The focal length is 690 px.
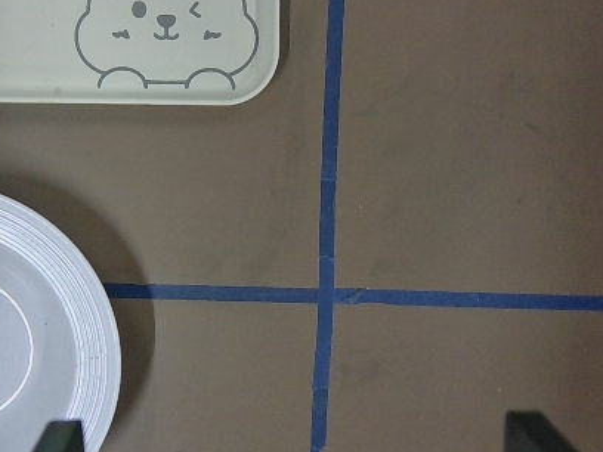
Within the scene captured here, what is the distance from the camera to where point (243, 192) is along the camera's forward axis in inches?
17.45

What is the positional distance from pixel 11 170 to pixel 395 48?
0.849ft

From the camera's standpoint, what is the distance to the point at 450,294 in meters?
0.465

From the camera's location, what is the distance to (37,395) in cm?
44.2

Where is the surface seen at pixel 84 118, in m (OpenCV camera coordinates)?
(-0.138, -0.068, 0.427)

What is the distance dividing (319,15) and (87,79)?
152 mm

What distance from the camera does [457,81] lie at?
0.445 meters

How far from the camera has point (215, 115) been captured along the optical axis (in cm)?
43.4

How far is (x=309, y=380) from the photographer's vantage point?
46.6 cm

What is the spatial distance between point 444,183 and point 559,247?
0.087 m

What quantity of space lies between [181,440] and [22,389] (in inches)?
4.33

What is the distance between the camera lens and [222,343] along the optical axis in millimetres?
457

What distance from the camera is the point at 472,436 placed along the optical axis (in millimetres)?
481

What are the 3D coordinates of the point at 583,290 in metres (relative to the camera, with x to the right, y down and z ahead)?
(0.184, 0.041, 0.473)

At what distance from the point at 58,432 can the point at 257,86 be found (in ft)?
1.056

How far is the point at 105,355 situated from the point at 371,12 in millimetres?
272

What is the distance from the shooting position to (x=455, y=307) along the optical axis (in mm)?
467

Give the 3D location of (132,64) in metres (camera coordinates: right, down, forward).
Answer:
(-0.107, -0.102, 0.423)

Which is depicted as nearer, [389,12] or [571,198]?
[389,12]

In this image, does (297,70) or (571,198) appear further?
(571,198)
